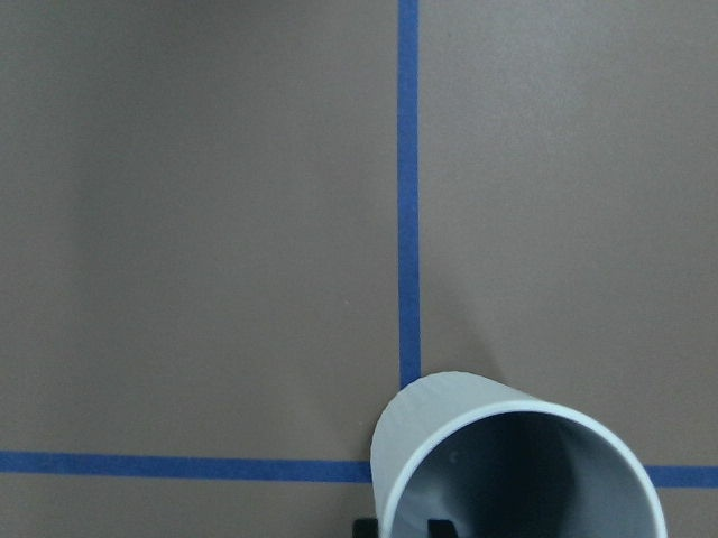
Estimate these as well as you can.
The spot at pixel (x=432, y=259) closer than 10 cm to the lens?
No.

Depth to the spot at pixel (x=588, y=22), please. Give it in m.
Roughly 0.253 m.

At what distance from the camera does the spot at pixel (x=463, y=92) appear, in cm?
Roughly 25.2 cm.

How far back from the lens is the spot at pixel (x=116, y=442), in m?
Roughly 0.245 m.

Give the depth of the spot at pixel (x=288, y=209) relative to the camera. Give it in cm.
Roughly 25.0 cm.

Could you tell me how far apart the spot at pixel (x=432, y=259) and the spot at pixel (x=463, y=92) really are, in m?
Roughly 0.083 m.

